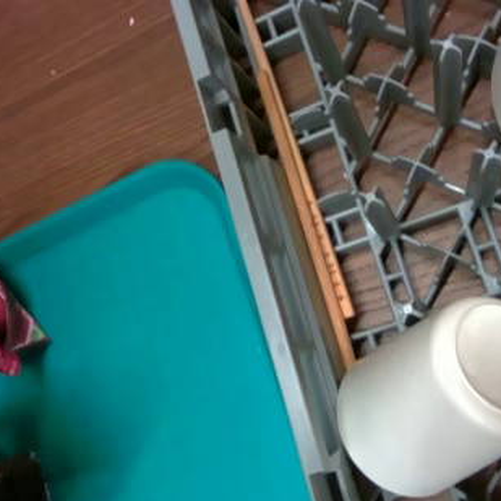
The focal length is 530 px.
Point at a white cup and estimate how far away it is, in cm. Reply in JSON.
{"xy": [453, 394], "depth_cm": 19.0}
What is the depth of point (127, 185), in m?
0.363
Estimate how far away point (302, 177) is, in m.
0.317
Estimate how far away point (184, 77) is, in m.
0.376
